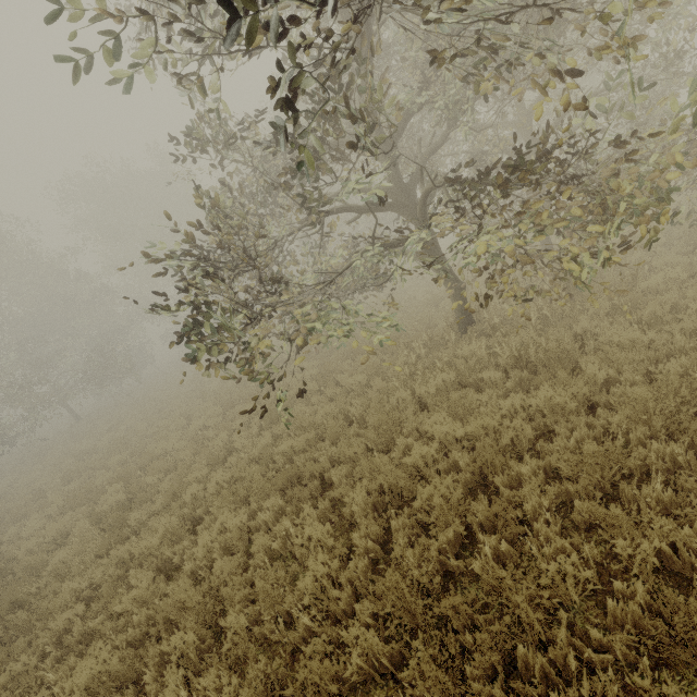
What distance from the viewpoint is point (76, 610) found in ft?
20.1

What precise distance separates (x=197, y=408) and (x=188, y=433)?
3065 mm

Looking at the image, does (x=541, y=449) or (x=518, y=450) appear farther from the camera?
(x=518, y=450)

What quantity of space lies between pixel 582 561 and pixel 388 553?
2.39m

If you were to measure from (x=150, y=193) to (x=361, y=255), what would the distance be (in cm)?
3365

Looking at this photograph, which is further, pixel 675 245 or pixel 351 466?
pixel 675 245

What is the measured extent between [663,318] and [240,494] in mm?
8780

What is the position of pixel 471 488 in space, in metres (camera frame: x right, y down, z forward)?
(1.84, 2.10, 5.24)

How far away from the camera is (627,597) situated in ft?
10.5

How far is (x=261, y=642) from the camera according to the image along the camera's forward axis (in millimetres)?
4461

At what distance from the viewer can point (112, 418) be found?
72.1 feet

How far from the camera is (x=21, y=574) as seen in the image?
26.0 ft

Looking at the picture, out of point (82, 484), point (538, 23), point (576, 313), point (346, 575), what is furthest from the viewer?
point (82, 484)

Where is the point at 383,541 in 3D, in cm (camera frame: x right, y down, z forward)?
(51, 280, 505)

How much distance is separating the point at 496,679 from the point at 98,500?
11937 millimetres

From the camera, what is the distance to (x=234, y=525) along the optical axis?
641cm

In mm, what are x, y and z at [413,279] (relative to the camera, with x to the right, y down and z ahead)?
(3707, -3956, 19938)

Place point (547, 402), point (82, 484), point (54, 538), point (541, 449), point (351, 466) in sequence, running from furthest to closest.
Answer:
1. point (82, 484)
2. point (54, 538)
3. point (351, 466)
4. point (547, 402)
5. point (541, 449)

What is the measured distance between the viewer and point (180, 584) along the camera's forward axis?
555cm

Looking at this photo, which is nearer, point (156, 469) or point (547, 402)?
point (547, 402)

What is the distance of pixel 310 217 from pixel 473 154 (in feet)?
23.3

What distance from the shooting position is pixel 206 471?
28.8 ft

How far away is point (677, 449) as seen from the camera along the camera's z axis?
3.98 m
